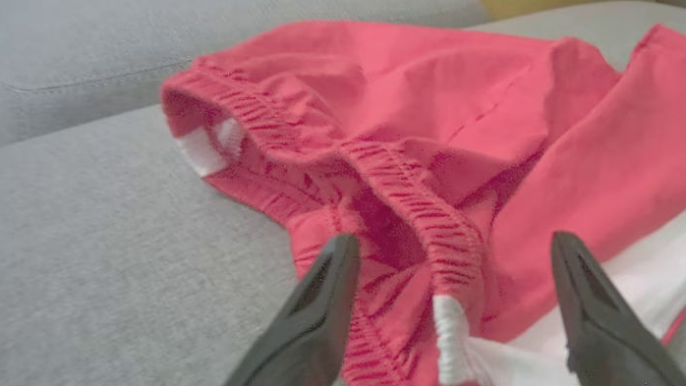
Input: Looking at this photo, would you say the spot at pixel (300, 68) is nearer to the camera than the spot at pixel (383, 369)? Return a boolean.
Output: false
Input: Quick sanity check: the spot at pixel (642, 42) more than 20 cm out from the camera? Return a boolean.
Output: true
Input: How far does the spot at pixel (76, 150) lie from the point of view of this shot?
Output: 28.5 cm
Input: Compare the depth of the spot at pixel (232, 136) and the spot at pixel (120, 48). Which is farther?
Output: the spot at pixel (120, 48)
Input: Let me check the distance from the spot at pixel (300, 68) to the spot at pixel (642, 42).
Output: 22.4 cm
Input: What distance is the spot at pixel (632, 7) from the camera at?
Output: 47.4 cm
